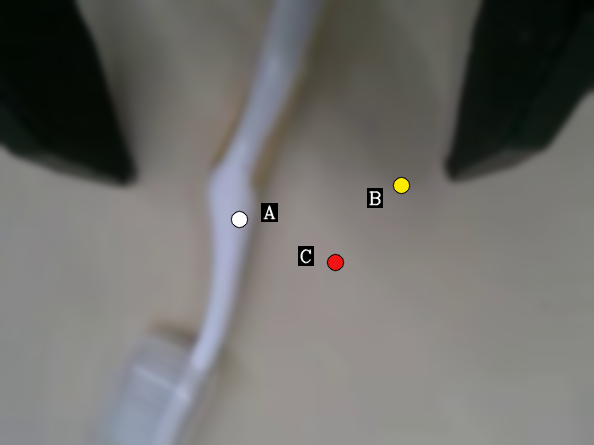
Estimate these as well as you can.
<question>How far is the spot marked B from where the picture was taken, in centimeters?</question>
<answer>Approximately 9.9 cm.</answer>
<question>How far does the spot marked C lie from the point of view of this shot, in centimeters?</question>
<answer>Approximately 10.3 cm.</answer>
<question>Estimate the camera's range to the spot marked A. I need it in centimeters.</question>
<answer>Approximately 9.3 cm.</answer>
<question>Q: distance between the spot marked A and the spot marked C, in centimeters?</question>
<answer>Approximately 2.4 cm.</answer>
